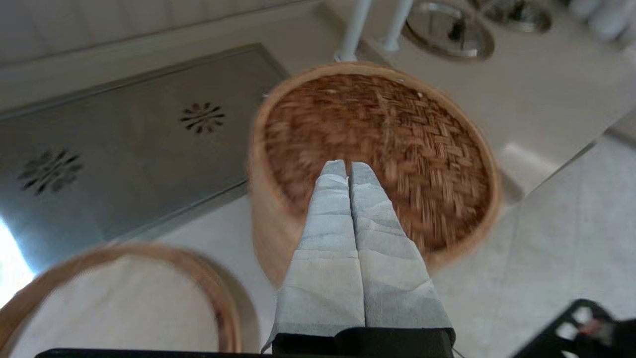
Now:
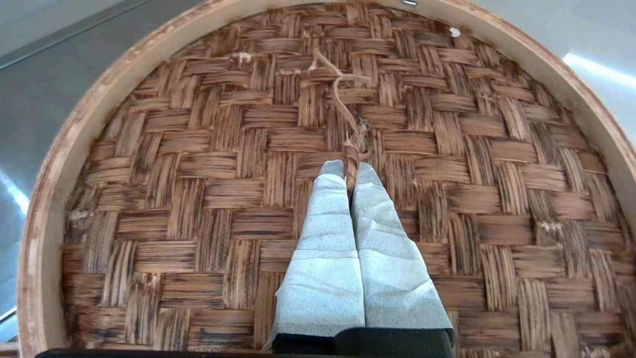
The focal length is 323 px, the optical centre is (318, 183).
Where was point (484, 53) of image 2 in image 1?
[432, 105]
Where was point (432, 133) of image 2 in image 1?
[411, 128]
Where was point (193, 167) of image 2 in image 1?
[315, 128]
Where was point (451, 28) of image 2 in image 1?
[418, 92]
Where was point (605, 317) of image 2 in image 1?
[472, 195]
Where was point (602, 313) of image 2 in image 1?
[471, 193]
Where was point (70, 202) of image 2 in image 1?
[265, 133]
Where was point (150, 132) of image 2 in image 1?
[296, 113]
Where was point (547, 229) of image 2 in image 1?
[454, 166]
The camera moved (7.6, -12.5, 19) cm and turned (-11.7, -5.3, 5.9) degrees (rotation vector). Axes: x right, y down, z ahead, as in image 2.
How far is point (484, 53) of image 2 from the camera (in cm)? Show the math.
Match in image 1: (432, 105)
Lens distortion: small
Without the rotation = (432, 105) rotated by (11.7, 5.3, -5.9) degrees = (464, 11)
Shift in y = 11 - 53 = -42 px
Pixels from centre = 11 - 183 = -172 px
Depth = (focal length * move down - pixels from centre * move ahead) / shift = (323 * (-12.5) - (-172) * 19) / (-42) = (-4037.5 - (-3268)) / (-42) = -769.5 / (-42) = 18.3 cm
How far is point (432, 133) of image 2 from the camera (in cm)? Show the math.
Match in image 1: (411, 128)
Lens distortion: small
Without the rotation = (411, 128) rotated by (11.7, 5.3, -5.9) degrees = (441, 42)
Shift in y = 42 - 133 = -91 px
Pixels from centre = 42 - 183 = -141 px
Depth = (focal length * move down - pixels from centre * move ahead) / shift = (323 * (-12.5) - (-141) * 19) / (-91) = (-4037.5 - (-2679)) / (-91) = -1358.5 / (-91) = 14.9 cm
